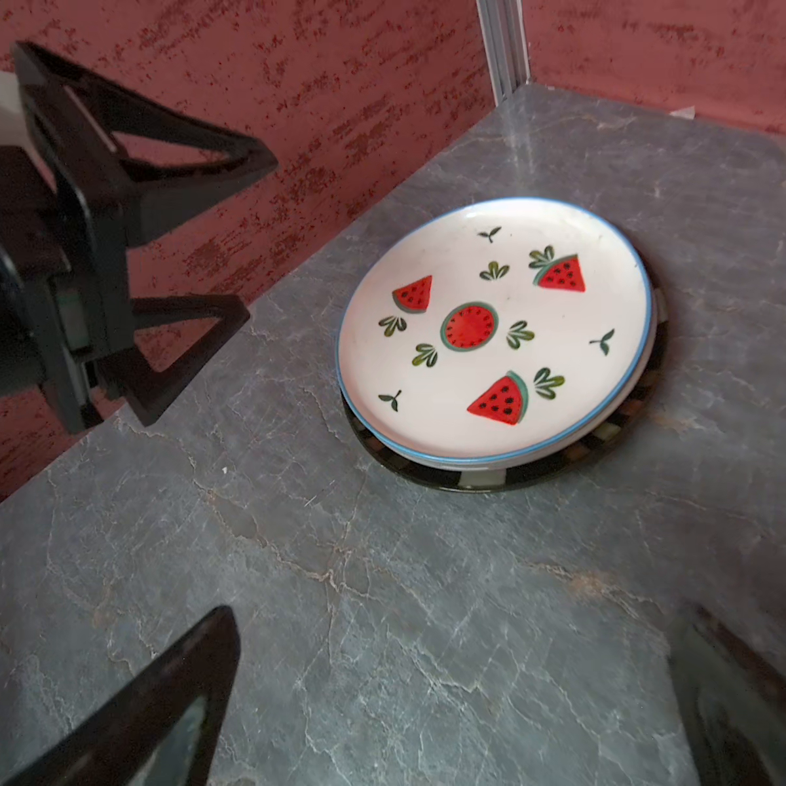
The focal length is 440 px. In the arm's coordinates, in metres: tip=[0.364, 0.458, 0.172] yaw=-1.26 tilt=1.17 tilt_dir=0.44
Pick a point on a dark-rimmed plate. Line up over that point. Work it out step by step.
Dark-rimmed plate: pixel (479, 479)
Going straight down, the gripper lands at: (539, 702)
Gap right in the image ≈ -0.016 m
Gap up in the image ≈ 0.094 m
Image right, in the arm's axes = (cos(yaw), sin(yaw)) = (cos(-1.26), sin(-1.26)) = (0.306, -0.952)
Image up, in the arm's axes = (-sin(yaw), cos(yaw)) = (0.952, 0.306)
Move = gap right × image right + gap up × image up = -0.016 × (0.306, -0.952) + 0.094 × (0.952, 0.306) = (0.085, 0.044) m
Goal = tip + move = (0.364, 0.458) + (0.085, 0.044) = (0.449, 0.502) m
Distance to move = √(0.085² + 0.044²) = 0.096 m
Lined up before moving (within 0.02 m)? 0.096 ≥ 0.02, so no
